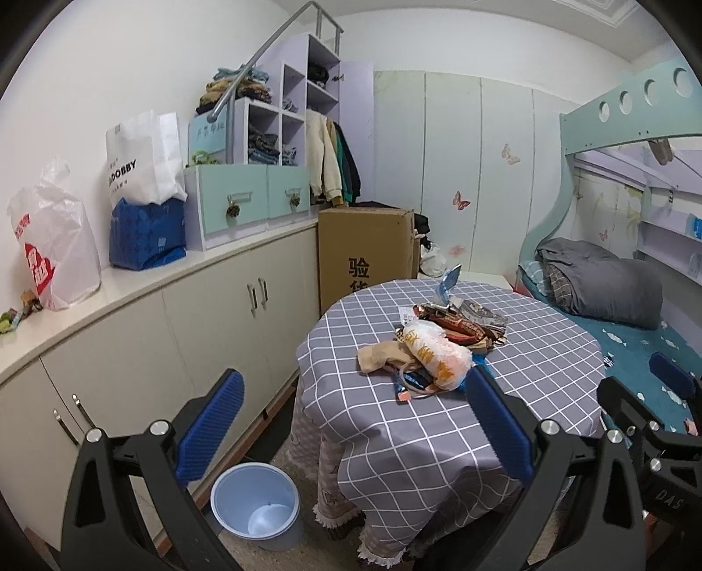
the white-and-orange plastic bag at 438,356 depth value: 313 mm
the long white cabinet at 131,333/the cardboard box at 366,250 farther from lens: the cardboard box
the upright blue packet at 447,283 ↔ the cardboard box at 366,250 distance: 872 mm
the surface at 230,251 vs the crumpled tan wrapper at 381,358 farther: the surface at 230,251
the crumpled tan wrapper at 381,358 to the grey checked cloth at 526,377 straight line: 225 mm
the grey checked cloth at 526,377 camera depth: 329 mm
